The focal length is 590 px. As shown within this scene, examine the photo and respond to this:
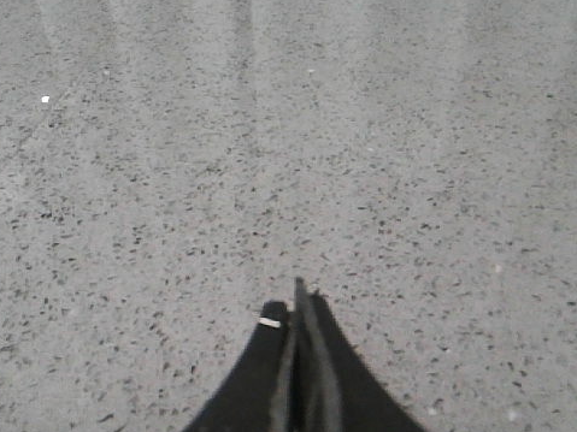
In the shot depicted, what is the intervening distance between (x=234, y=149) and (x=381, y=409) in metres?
0.184

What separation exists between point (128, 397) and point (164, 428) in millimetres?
14

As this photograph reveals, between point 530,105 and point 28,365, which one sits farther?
point 530,105

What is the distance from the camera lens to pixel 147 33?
0.350 meters

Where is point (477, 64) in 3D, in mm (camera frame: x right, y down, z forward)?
(101, -81, 315)

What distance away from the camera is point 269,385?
84mm

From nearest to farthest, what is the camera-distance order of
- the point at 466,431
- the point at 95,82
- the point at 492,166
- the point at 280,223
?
the point at 466,431 < the point at 280,223 < the point at 492,166 < the point at 95,82

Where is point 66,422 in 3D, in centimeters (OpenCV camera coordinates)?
(-5.6, 5.2, 15.3)

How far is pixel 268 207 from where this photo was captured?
8.66 inches

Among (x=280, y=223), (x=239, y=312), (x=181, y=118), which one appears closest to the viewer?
(x=239, y=312)

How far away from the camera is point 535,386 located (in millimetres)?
161

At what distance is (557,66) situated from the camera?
0.312m

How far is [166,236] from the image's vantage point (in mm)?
207

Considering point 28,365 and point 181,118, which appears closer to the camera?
point 28,365

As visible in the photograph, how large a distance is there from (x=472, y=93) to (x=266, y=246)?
5.81 inches

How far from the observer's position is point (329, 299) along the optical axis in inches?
7.29

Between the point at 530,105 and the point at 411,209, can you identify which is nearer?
the point at 411,209

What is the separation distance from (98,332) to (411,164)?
0.448ft

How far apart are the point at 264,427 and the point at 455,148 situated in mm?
199

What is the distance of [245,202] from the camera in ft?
0.730

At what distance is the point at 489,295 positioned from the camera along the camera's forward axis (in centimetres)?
18.6

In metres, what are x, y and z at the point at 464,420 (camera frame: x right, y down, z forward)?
(0.044, 0.051, 0.154)

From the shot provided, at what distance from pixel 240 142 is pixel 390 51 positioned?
12.4 centimetres
